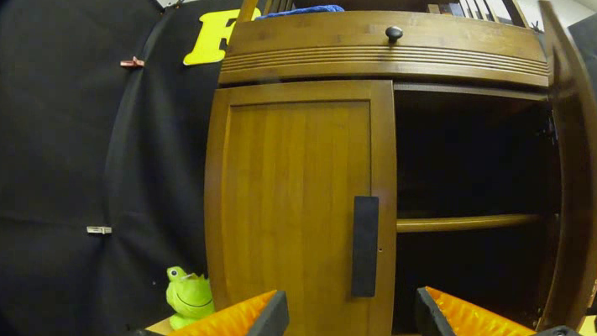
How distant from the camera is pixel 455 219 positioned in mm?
330

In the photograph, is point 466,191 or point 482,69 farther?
point 466,191

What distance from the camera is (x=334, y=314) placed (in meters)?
0.351

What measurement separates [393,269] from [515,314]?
1.014 ft

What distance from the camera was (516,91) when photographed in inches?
12.19

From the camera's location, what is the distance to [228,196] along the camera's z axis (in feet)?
1.296

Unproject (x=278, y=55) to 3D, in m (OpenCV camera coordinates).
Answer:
(-0.040, -0.207, 0.406)

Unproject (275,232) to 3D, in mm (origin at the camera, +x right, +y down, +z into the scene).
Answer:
(-35, 104, 376)

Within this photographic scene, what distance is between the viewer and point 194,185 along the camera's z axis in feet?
3.033

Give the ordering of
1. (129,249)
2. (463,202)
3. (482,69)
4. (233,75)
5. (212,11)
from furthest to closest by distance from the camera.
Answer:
(212,11)
(129,249)
(463,202)
(233,75)
(482,69)

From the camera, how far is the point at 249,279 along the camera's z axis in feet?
1.247

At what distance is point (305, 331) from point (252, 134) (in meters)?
0.362

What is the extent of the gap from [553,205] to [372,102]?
34.2 cm

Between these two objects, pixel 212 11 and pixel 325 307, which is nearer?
pixel 325 307

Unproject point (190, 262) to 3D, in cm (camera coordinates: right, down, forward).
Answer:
(-42.4, 39.6, 90.5)

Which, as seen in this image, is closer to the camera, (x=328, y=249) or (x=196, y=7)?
(x=328, y=249)

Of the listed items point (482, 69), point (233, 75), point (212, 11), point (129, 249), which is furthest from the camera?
point (212, 11)

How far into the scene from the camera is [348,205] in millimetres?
357

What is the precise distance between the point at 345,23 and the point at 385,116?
0.206 meters

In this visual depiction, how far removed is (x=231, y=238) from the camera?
0.389 m

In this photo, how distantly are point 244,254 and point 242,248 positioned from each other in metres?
0.012

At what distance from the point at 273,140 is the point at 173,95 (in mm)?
788

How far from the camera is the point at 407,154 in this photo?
0.700 m
